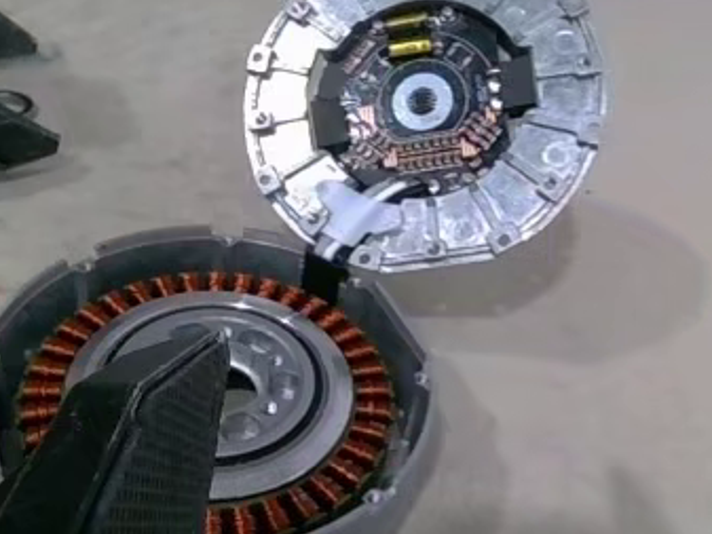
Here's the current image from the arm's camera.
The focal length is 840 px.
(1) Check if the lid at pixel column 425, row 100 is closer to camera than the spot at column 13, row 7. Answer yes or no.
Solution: Yes
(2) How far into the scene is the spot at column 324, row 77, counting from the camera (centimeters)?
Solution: 22.5 cm
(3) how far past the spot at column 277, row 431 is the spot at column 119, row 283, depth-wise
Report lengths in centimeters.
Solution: 3.3 cm
